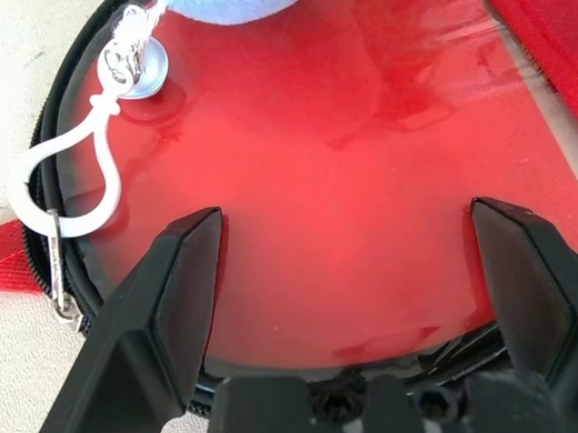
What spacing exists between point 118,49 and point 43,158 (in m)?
0.044

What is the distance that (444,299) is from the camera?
0.123 meters

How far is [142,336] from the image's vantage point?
79 millimetres

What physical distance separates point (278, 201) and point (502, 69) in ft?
0.311

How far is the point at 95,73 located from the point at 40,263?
7.0cm

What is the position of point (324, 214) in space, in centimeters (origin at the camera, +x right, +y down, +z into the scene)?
(1.1, -0.1, 13.6)

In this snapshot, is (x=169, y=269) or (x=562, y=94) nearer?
(x=169, y=269)

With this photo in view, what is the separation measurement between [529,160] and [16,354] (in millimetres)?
174

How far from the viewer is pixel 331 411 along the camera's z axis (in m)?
0.063

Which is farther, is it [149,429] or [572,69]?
[572,69]

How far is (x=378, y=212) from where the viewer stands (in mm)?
134

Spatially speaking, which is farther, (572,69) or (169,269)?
(572,69)

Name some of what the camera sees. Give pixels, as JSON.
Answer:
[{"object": "white cord", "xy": [65, 189]}]

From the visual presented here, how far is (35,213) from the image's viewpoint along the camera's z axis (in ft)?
0.468

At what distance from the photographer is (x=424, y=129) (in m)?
0.147

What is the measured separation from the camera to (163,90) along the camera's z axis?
155 mm

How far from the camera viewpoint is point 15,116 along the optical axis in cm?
17.3

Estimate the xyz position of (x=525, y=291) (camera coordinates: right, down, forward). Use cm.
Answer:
(5.1, 1.6, 9.2)
